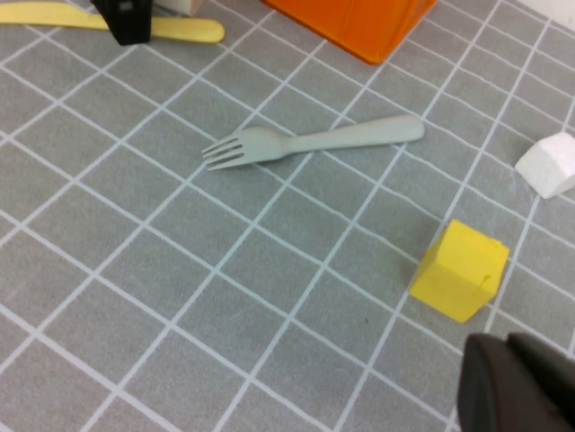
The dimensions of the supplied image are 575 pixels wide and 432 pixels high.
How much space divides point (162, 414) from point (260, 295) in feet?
0.25

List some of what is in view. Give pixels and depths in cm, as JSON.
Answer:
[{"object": "yellow cube", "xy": [458, 271], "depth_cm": 28.4}]

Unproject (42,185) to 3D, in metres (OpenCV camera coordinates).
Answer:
(-0.132, -0.020, 0.303)

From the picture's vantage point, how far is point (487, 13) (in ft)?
1.59

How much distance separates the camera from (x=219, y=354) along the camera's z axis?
0.888ft

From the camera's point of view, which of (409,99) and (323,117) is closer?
(323,117)

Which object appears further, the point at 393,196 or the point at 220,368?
the point at 393,196

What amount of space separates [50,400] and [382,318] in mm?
171

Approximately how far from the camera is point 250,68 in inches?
15.19

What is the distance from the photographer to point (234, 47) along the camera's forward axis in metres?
0.39

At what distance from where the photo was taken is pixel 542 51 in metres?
0.47

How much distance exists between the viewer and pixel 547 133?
16.32 inches

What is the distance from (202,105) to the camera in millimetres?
358

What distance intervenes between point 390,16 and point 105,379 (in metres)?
0.29

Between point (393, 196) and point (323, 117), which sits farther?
point (323, 117)

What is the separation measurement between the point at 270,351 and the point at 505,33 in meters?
0.36

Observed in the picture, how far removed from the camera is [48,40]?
1.184 ft

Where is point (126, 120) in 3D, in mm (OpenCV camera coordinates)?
(-96, -64, 339)
